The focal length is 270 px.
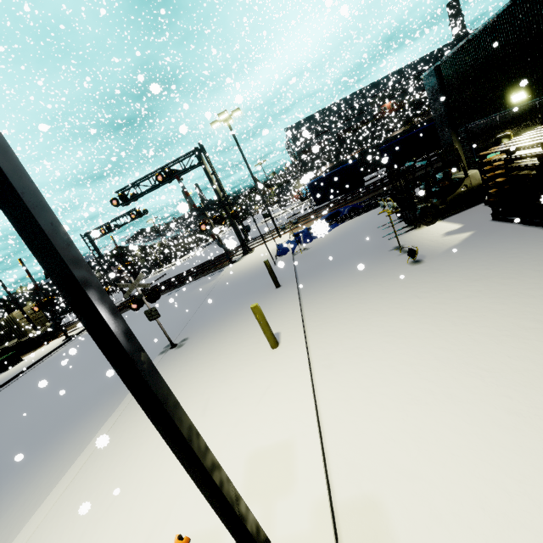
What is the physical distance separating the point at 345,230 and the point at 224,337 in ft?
32.0

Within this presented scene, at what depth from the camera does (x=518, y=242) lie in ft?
20.4

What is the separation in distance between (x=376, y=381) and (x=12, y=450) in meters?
11.1

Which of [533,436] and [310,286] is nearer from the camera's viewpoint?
[533,436]

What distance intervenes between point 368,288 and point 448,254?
2.26m

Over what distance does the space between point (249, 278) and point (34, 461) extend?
31.9 feet

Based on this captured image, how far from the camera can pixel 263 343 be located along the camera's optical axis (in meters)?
6.89

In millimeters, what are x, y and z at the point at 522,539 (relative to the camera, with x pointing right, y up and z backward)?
(2020, -2157, -2188)

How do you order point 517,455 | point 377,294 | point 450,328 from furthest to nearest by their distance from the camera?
point 377,294, point 450,328, point 517,455

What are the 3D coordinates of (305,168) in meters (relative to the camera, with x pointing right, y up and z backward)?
(7.32, 22.51, -59.28)

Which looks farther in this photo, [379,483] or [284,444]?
[284,444]

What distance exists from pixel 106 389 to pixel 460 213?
1390cm

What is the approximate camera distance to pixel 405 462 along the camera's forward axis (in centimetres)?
308

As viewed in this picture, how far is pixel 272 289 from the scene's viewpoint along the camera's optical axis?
1060cm

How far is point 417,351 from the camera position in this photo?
14.8 feet

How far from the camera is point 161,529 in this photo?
3.50 metres

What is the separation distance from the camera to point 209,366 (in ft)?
23.0

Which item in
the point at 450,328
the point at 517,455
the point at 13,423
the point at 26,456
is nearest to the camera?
the point at 517,455

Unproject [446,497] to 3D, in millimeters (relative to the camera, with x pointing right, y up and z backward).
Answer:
(1698, -2191, -2631)

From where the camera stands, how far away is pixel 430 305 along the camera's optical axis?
551 cm

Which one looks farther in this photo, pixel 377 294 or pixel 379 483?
pixel 377 294

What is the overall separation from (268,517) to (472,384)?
3000mm

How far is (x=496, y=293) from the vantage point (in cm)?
497
